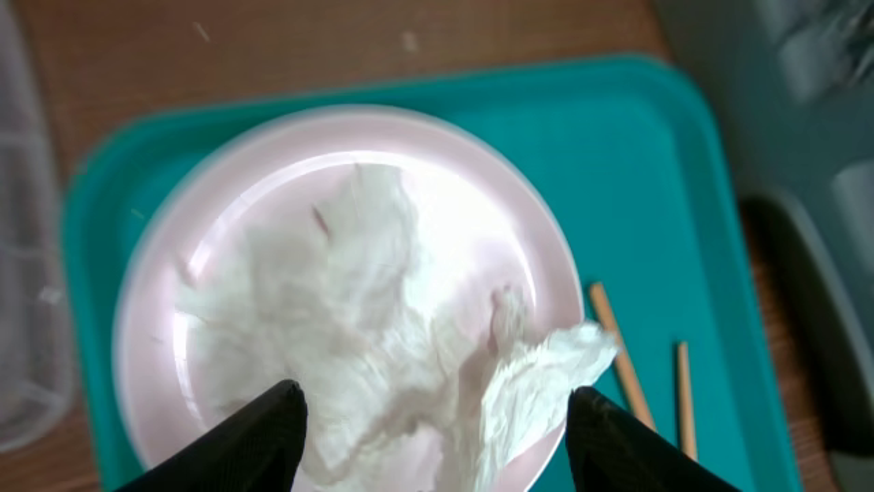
The white tissue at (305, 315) sits toward which compass direction, east or west, if this photo was taken with the camera level and looking south?
East
To push the teal tray at (602, 127) aside, should the gripper travel along the right or left part of the frame?
Right
To protect a centred gripper from the white tissue, on which side should a bumper pad go, left or right?
Left
